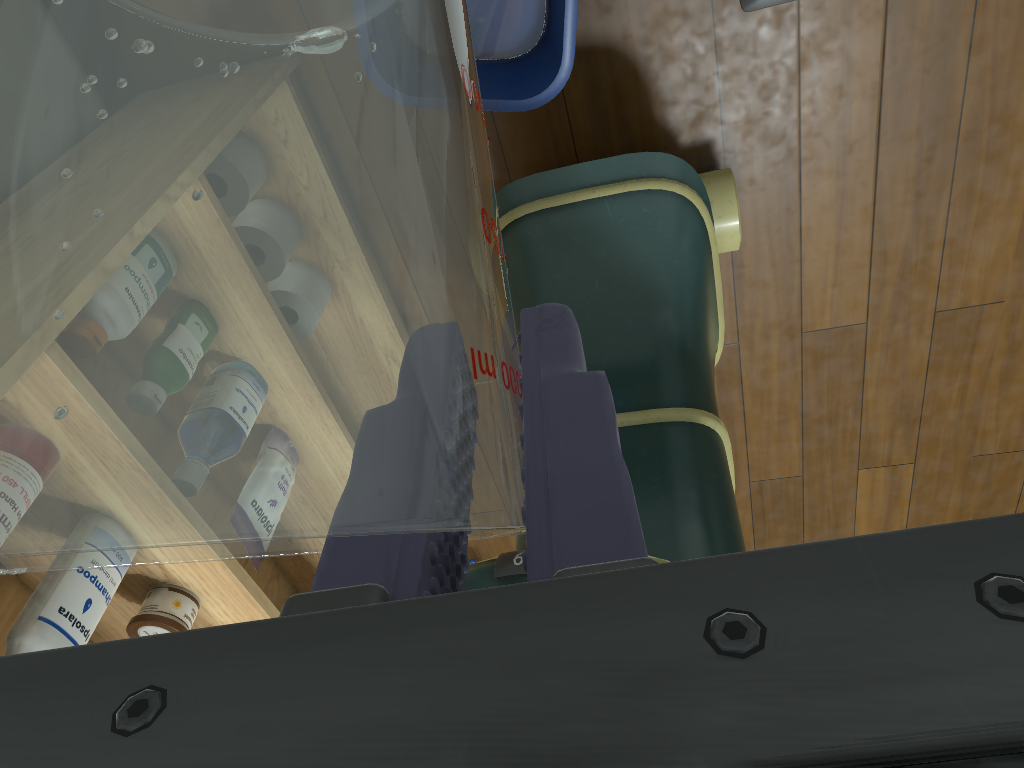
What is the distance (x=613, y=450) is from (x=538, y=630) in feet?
0.141

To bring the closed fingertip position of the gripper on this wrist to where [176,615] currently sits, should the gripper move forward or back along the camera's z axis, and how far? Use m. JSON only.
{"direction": "forward", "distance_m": 0.694}

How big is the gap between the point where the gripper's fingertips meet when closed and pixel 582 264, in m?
0.930

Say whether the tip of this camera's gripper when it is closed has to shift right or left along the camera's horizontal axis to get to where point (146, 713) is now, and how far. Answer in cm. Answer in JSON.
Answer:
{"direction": "left", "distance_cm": 2.8}

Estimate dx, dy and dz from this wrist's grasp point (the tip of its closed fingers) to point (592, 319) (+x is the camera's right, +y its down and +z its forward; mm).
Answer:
(118, -86, 891)

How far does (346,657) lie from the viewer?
0.063 meters

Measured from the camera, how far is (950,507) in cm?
181.3

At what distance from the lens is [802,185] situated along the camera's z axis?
129.2 centimetres

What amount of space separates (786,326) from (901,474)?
0.563 meters

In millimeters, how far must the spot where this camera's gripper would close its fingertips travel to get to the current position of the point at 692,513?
692

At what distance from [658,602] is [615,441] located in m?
0.043

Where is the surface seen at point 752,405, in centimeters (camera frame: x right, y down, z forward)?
(54.0, 4.8, 163.9)

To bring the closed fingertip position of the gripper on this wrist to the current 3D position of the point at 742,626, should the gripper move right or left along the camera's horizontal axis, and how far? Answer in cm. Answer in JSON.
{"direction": "right", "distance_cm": 2.1}

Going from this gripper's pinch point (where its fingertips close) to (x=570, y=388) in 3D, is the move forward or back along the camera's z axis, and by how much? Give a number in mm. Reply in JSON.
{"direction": "back", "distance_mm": 37}

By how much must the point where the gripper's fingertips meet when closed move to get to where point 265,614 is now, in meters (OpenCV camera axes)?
(-0.301, 0.290, 0.747)

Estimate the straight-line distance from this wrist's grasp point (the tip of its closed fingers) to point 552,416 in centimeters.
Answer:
4.5

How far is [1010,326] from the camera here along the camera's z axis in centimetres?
145.5

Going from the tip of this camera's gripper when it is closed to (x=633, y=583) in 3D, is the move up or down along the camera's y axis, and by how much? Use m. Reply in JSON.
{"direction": "down", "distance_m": 0.023}

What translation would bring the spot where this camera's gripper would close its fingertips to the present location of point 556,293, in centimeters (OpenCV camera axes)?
(6.8, -12.6, 91.6)

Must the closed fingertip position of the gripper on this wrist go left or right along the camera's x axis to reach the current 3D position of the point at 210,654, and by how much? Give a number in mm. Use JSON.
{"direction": "left", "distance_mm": 25}
